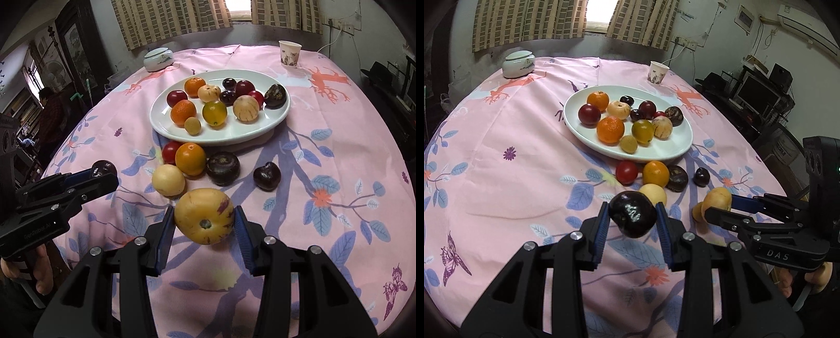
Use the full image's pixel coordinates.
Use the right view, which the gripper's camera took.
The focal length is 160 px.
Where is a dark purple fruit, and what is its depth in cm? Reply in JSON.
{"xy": [632, 218], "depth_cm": 10.2}
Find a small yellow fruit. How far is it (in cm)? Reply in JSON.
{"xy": [696, 211], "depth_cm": 19.9}
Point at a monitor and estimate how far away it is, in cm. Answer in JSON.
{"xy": [757, 96], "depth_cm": 104.2}
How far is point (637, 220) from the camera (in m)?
0.103
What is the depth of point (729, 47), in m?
1.002
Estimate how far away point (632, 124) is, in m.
0.315
